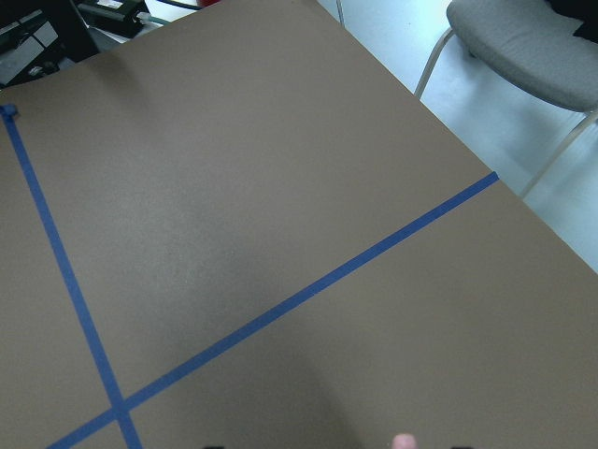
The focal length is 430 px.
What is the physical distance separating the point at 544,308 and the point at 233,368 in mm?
267

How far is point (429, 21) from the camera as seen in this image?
5.719ft

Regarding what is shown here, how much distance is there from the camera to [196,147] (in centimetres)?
46.2

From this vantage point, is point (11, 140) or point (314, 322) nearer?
point (314, 322)

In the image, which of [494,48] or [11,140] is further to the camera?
[494,48]

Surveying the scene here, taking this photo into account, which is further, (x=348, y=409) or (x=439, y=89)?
(x=439, y=89)

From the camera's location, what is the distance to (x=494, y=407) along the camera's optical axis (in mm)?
334

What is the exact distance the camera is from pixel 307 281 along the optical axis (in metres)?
0.388

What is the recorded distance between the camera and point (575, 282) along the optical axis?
37.6cm

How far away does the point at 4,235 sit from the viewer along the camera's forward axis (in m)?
0.424

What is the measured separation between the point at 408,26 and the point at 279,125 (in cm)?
150.7

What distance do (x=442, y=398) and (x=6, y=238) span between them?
42.7 cm

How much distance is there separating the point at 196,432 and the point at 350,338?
14.2cm

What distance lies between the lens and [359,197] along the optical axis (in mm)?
424

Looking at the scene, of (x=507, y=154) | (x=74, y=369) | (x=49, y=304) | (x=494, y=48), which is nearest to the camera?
(x=74, y=369)

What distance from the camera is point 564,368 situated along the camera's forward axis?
34.4 centimetres

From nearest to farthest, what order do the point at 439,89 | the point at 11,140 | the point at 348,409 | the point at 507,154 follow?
the point at 348,409 → the point at 11,140 → the point at 507,154 → the point at 439,89

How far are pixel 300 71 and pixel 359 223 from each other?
0.208m

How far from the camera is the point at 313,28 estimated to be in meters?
0.538

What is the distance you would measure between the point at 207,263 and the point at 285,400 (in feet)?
0.458

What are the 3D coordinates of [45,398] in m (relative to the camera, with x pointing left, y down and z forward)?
(0.208, 0.144, 0.352)

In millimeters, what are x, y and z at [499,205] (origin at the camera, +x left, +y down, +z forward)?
(-191, -17, 413)

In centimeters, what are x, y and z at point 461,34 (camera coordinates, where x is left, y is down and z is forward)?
(-41.7, -48.9, 111.8)
